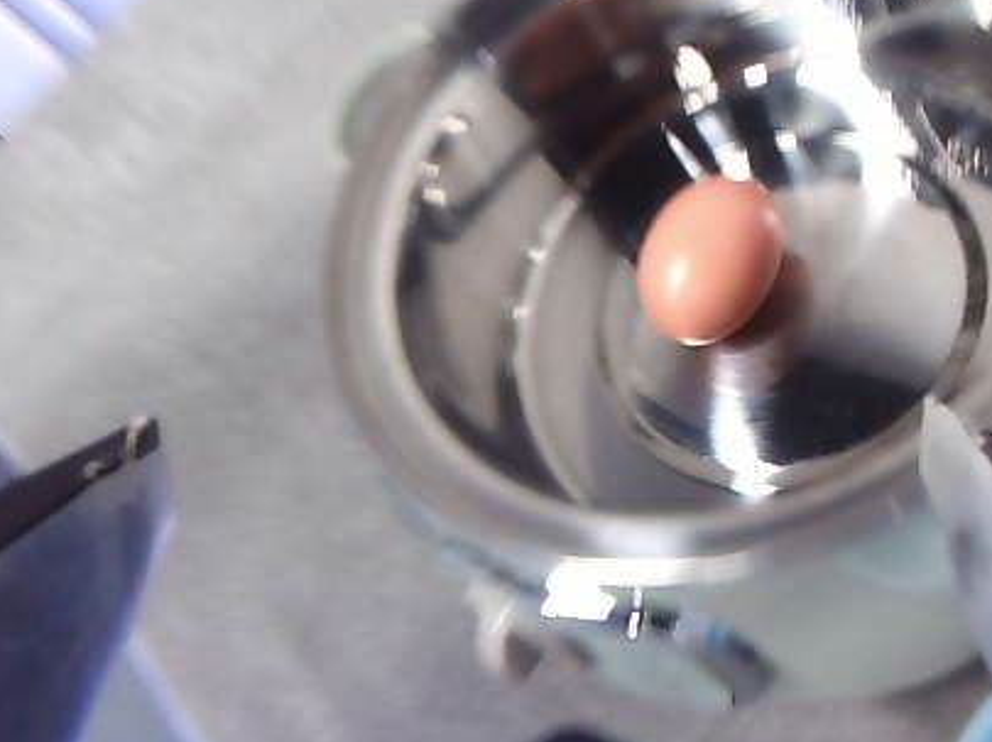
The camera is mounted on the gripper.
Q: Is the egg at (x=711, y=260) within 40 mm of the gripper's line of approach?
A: no
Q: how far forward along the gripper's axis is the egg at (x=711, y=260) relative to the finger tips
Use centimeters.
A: Close to 19.8 cm.
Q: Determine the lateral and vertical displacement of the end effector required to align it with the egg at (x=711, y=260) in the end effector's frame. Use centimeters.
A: Go 4.8 cm right and 5.7 cm down.
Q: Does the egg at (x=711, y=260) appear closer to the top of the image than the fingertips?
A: Yes.
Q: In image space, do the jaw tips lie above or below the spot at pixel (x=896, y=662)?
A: The jaw tips appear above the spot at pixel (x=896, y=662) in the image.
